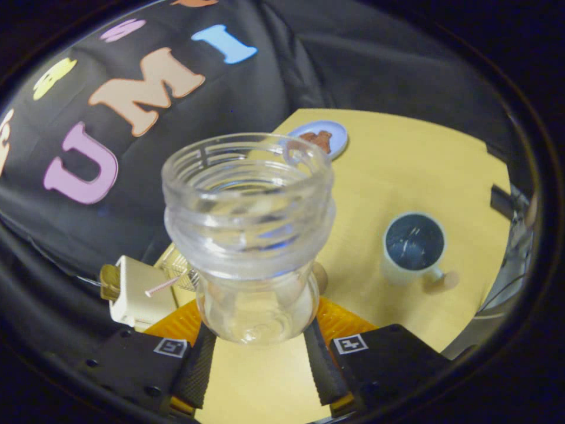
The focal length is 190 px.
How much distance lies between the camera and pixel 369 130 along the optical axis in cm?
42.8

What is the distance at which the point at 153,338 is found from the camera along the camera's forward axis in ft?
0.186

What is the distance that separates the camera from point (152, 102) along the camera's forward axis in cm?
43.5

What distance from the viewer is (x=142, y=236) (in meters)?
0.608

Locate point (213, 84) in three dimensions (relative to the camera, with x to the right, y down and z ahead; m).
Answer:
(-0.235, -0.549, 0.529)

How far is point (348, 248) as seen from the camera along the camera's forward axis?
0.302 m

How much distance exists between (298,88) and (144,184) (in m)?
0.799

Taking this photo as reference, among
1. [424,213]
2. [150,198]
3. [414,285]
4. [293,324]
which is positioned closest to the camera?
[293,324]

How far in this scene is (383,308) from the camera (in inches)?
8.48

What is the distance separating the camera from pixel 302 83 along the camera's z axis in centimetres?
70.4

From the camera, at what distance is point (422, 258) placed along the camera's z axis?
21.5cm

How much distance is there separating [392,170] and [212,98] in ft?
2.120

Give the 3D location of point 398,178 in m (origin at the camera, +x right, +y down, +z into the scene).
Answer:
(0.227, -0.077, 0.323)

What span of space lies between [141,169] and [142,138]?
0.424 feet

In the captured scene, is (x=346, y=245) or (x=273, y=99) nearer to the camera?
(x=346, y=245)

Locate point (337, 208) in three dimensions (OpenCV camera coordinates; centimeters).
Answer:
(10.5, -0.9, 35.9)

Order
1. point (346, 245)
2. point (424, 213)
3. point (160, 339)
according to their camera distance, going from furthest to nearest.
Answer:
point (346, 245) → point (424, 213) → point (160, 339)

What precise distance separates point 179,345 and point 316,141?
50.9 cm

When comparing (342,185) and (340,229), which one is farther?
(342,185)

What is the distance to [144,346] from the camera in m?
0.048

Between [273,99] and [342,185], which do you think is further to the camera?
[273,99]

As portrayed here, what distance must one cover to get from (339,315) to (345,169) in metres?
0.365

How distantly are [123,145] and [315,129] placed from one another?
621 mm
